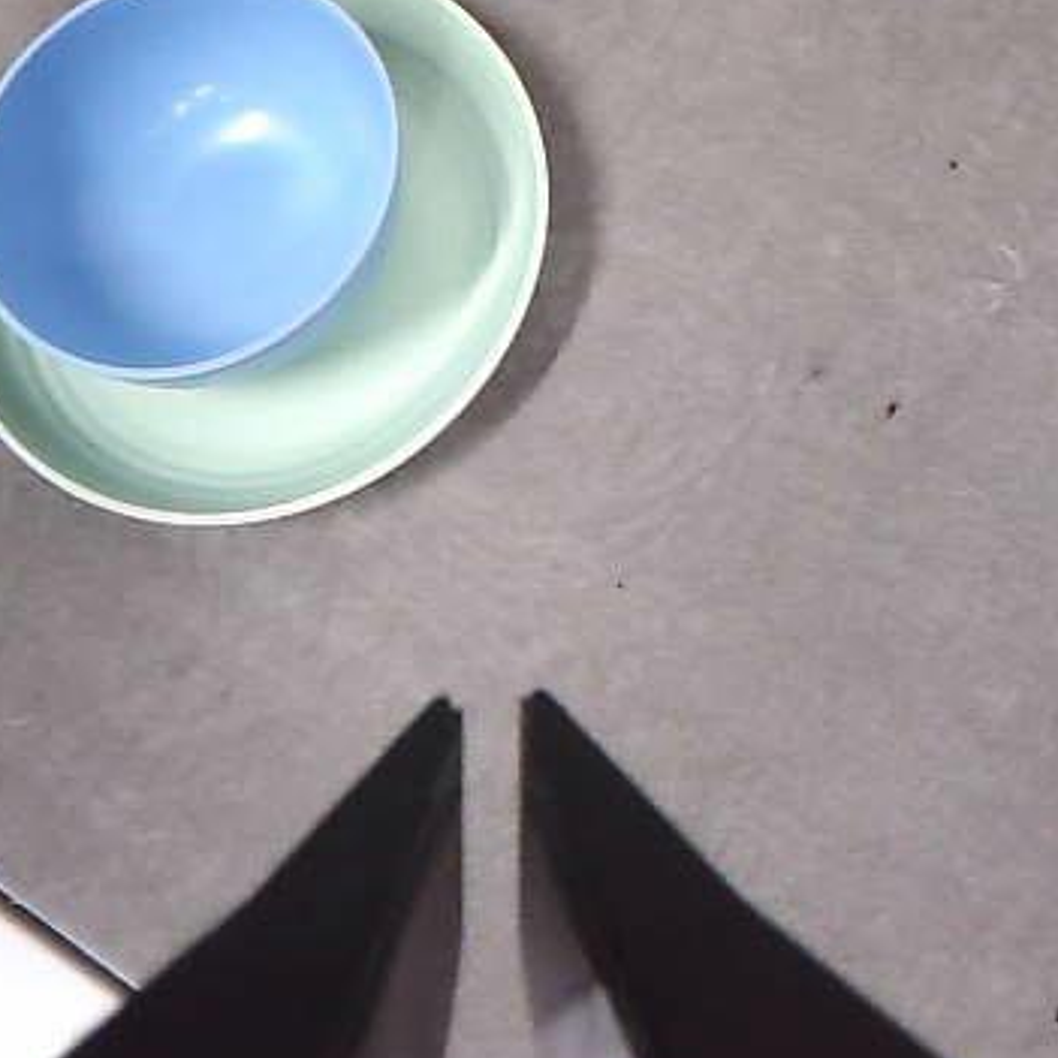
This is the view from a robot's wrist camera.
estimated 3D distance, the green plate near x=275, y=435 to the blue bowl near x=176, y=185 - 9.9 cm
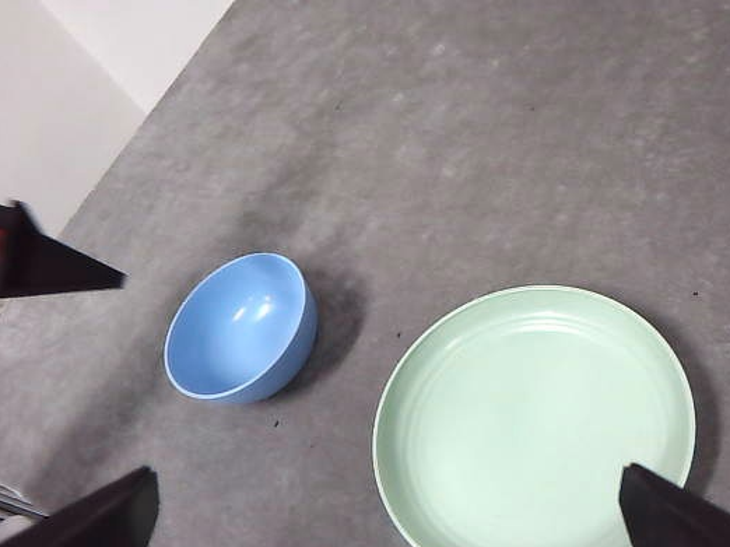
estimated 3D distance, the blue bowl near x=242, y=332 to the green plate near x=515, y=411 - 26.4 cm
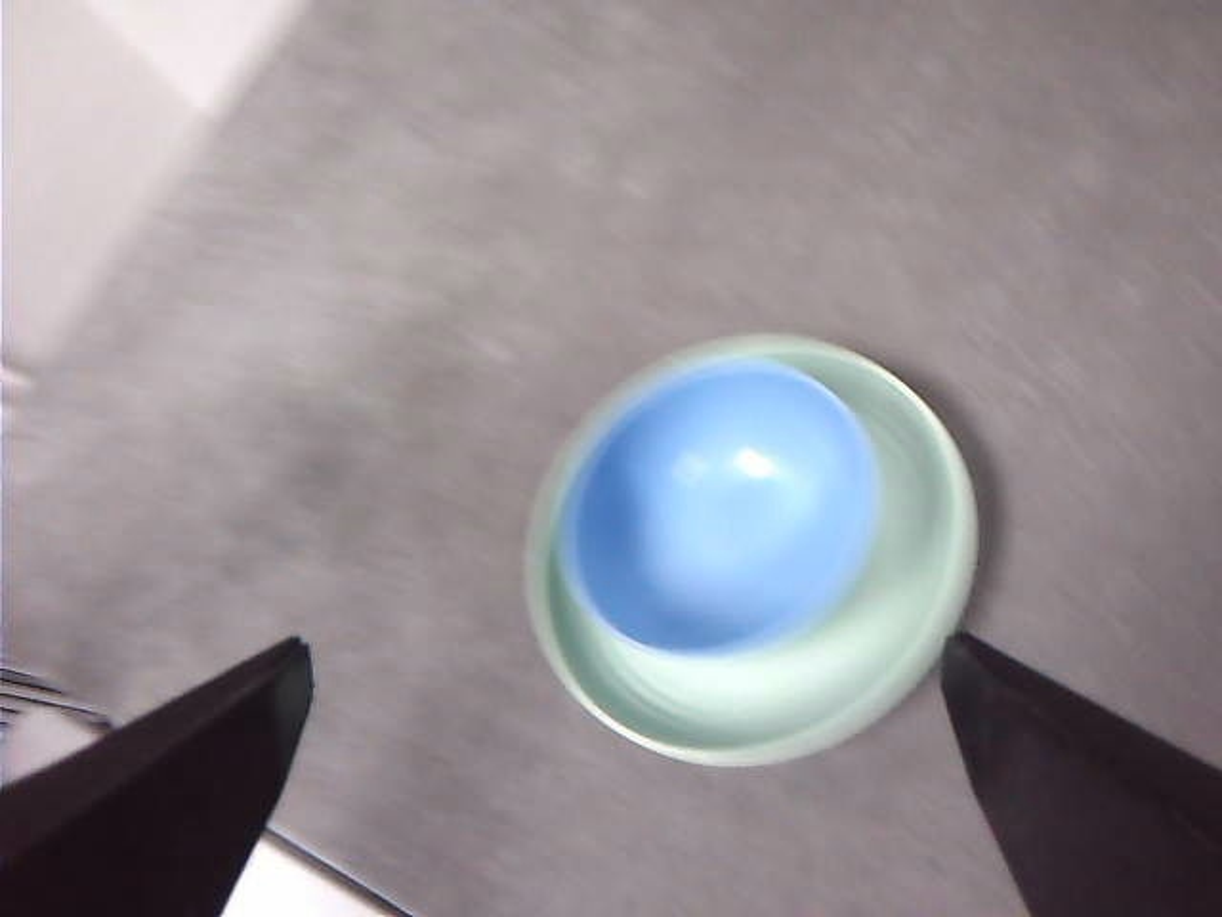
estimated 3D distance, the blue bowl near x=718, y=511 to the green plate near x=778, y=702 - 9.6 cm
